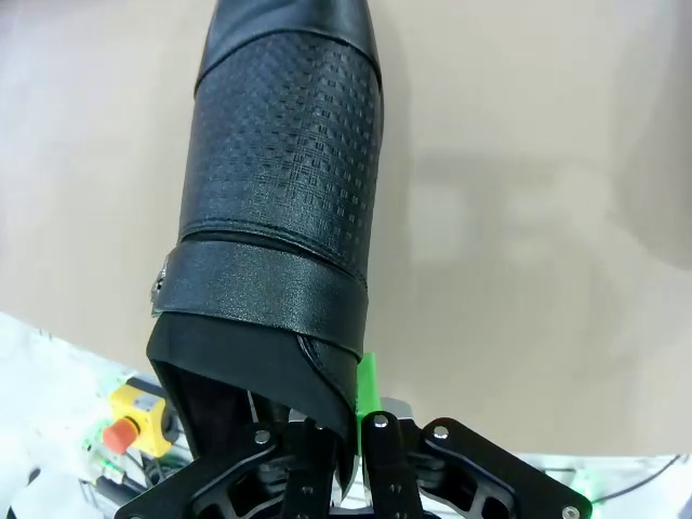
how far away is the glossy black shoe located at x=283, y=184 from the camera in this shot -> 10.9cm
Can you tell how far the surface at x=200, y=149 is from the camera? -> 11.8cm
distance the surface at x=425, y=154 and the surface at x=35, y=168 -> 33.9cm
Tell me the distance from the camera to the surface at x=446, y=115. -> 20.4cm
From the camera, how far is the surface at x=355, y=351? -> 11.4cm
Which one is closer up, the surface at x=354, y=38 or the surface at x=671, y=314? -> the surface at x=354, y=38
